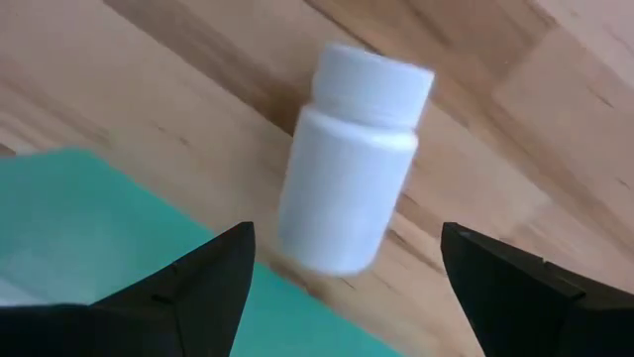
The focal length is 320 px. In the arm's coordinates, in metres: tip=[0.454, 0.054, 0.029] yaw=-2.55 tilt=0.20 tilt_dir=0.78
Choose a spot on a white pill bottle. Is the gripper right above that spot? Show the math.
White pill bottle: at (353, 198)
Where the gripper would land: (353, 233)
Error right in the image ≈ -0.001 m
Error up in the image ≈ 0.015 m
Image right, in the arm's axes = (cos(yaw), sin(yaw)) = (cos(-2.55), sin(-2.55)) = (-0.830, -0.558)
Image up, in the arm's axes = (-sin(yaw), cos(yaw)) = (0.558, -0.830)
Move = error right × image right + error up × image up = -0.001 × (-0.830, -0.558) + 0.015 × (0.558, -0.830) = (0.009, -0.012) m
New position = tip + move = (0.454, 0.054) + (0.009, -0.012) = (0.463, 0.042) m
Distance to move = √(0.009² + (-0.012)²) = 0.015 m
Lined up (within 0.02 m)? 0.015 < 0.02, so yes
